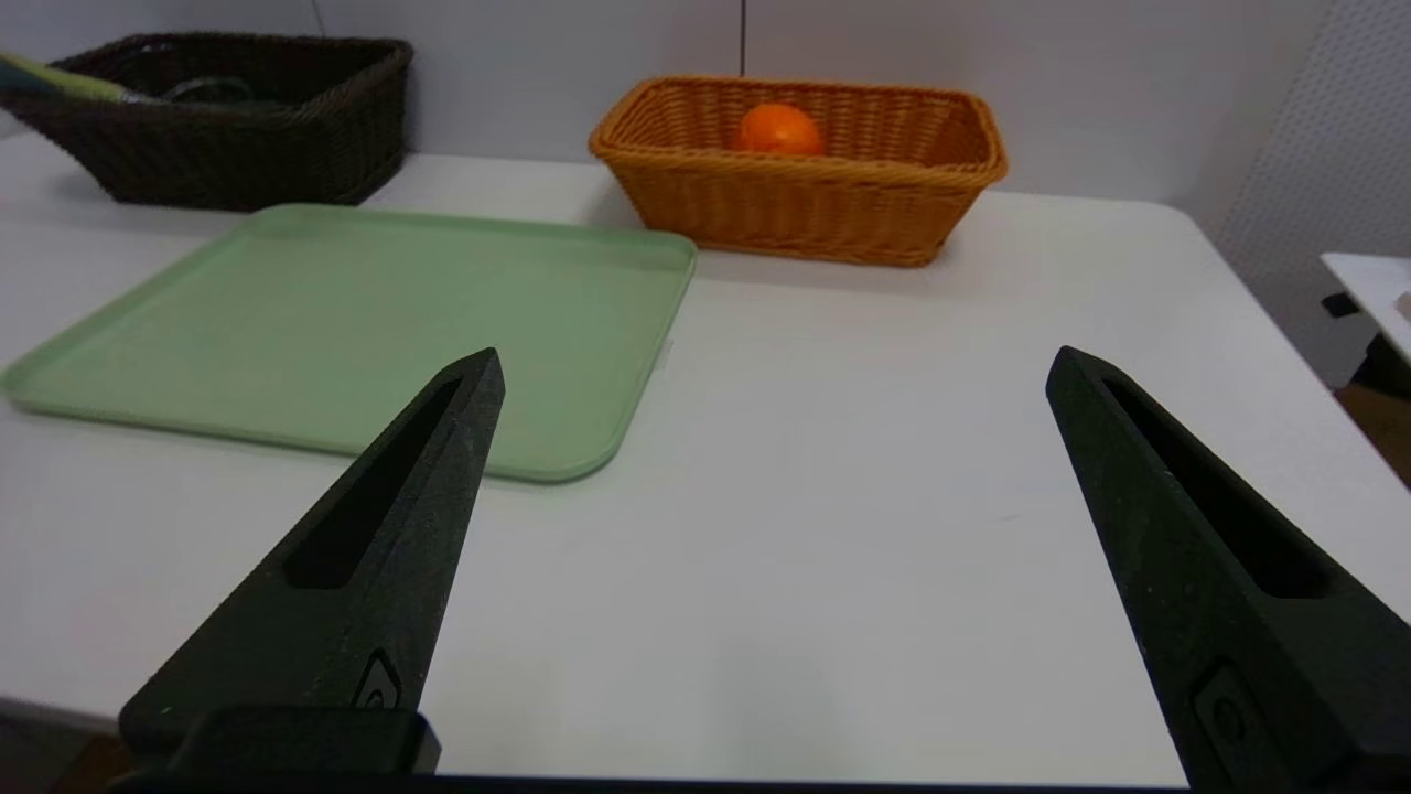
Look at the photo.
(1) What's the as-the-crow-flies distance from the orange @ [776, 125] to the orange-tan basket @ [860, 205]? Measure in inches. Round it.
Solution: Close to 4 in.
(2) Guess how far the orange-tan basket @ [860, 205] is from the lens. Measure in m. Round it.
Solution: Somewhere near 0.49 m.
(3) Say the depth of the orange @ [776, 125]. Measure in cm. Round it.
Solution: The orange @ [776, 125] sits about 55 cm away.
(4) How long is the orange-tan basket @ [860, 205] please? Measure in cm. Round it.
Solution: About 26 cm.
